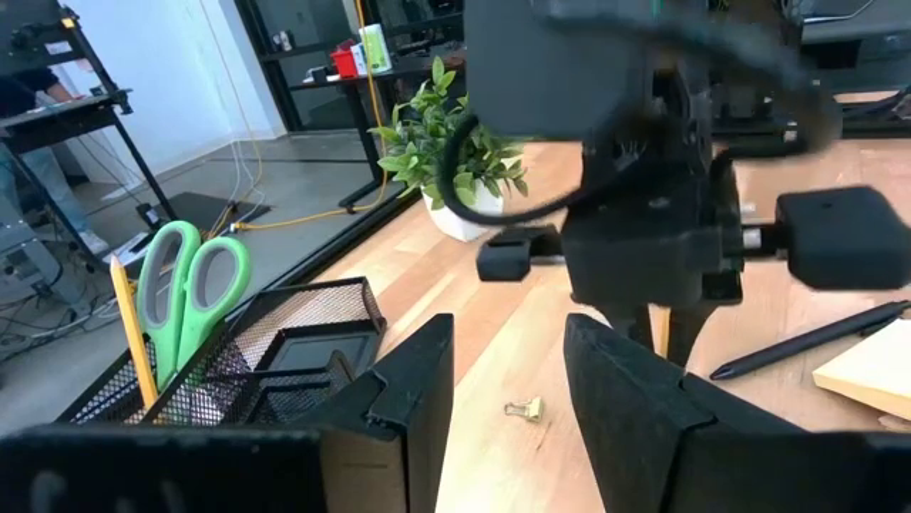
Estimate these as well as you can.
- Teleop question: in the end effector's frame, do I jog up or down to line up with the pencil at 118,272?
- Down
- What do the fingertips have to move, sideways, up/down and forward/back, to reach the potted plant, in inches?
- 2.0 inches left, 1.2 inches up and 16.6 inches forward
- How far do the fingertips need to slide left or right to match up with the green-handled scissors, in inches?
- 7.2 inches left
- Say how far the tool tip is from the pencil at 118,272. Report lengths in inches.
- Around 11.0 inches
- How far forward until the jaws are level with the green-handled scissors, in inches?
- Around 6.0 inches
